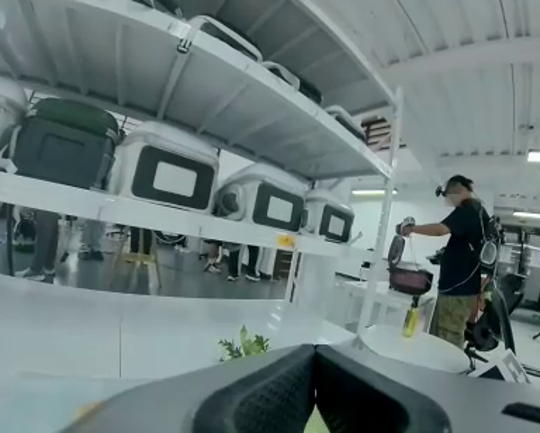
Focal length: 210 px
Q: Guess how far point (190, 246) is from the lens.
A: 4667 mm
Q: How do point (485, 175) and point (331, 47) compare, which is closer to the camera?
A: Point (331, 47)
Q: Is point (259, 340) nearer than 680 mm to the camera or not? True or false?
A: True
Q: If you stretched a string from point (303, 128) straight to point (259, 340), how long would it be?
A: 737 mm
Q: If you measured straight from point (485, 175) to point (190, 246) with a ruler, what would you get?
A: 5977 mm
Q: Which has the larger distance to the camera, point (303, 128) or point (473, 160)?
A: Point (473, 160)
